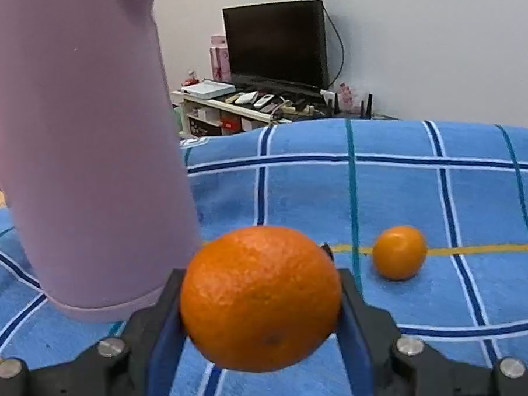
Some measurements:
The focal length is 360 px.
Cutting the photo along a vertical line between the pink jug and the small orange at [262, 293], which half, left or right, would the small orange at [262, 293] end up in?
right
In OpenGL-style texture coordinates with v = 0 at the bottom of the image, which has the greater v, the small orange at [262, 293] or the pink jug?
the pink jug
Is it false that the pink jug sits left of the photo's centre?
no
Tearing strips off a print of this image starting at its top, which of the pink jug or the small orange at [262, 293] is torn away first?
the pink jug
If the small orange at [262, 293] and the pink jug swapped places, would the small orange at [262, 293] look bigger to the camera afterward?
no
